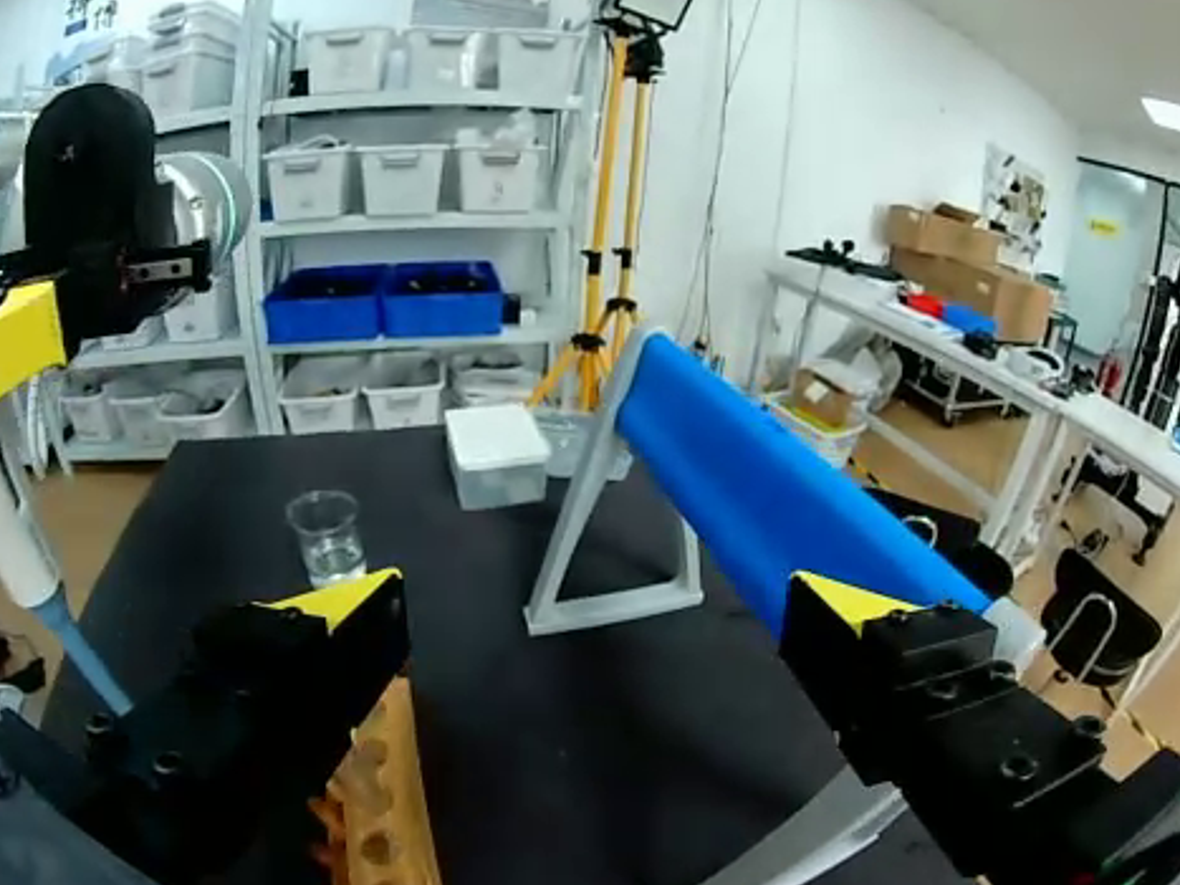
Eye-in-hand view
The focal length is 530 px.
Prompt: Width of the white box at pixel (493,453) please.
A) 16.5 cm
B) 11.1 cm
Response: B)

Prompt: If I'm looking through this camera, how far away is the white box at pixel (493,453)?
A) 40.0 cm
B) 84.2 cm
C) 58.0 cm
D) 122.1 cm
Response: C)

